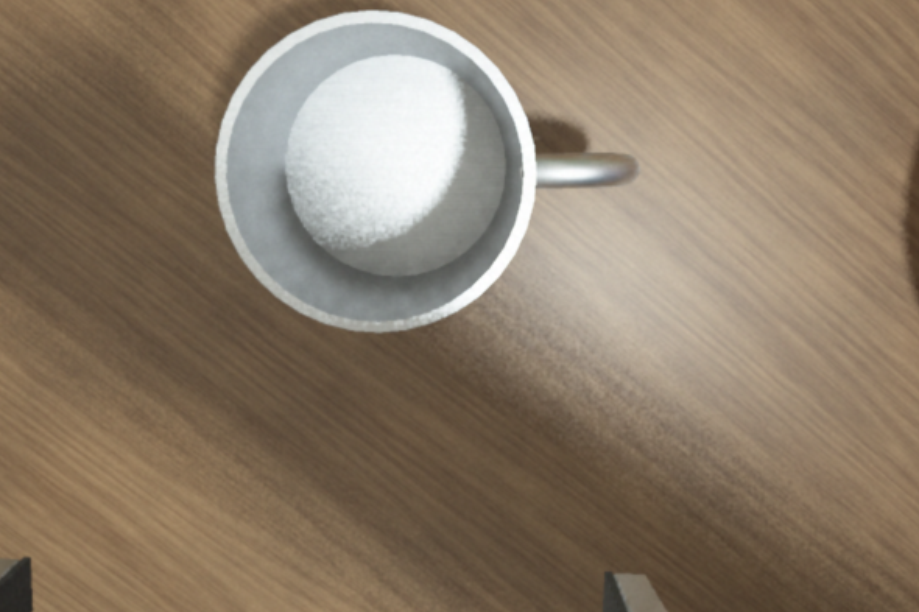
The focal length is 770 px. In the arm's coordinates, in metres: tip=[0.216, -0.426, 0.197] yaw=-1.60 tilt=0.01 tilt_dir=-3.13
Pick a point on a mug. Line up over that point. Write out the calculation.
Mug: pixel (383, 172)
Spot straight below the gripper: (387, 360)
Offset right in the image ~ -0.002 m
Offset up in the image ~ 0.074 m
Image right, in the arm's axes = (cos(yaw), sin(yaw)) = (cos(-1.60), sin(-1.60)) = (-0.029, -1.000)
Image up, in the arm's axes = (-sin(yaw), cos(yaw)) = (1.000, -0.029)
Move = offset right * image right + offset up * image up = -0.002 * (-0.029, -1.000) + 0.074 * (1.000, -0.029) = (0.074, 0.000) m
New position = tip + move = (0.216, -0.426) + (0.074, 0.000) = (0.290, -0.426) m
Length of the move = sqrt(0.074**2 + 0.000**2) = 0.074 m
Already lined up (within 0.02 m)? 0.074 >= 0.02, so no
